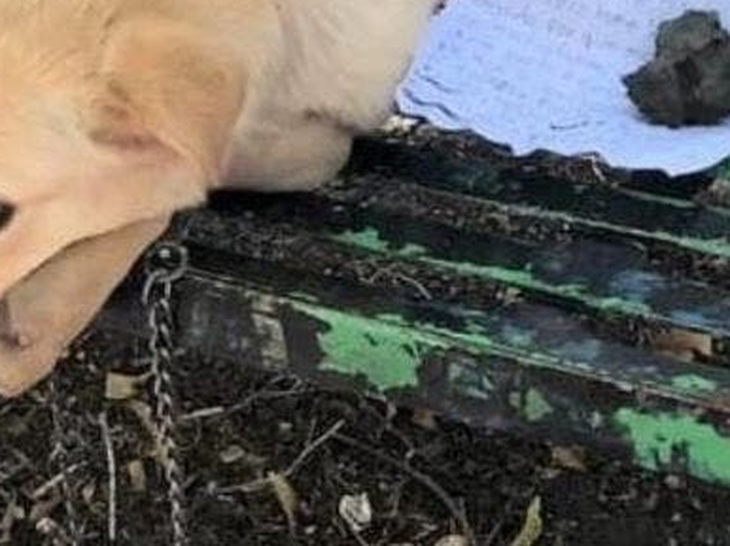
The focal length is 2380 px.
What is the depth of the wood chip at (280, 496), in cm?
329.3
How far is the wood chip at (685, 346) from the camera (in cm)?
321.9
